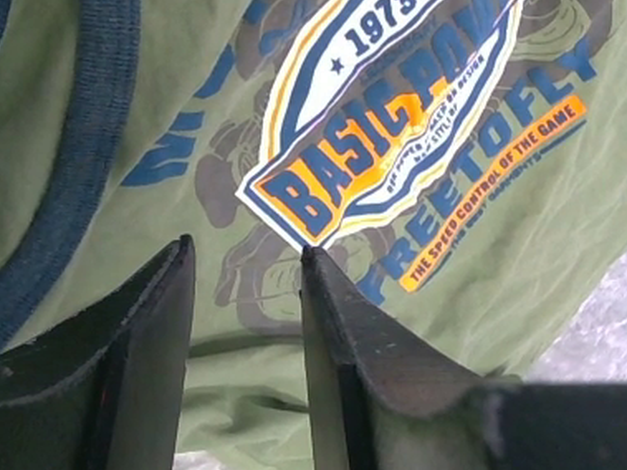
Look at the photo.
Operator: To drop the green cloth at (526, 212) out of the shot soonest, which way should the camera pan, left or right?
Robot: left
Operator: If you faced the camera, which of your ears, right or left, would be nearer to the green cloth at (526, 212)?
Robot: left
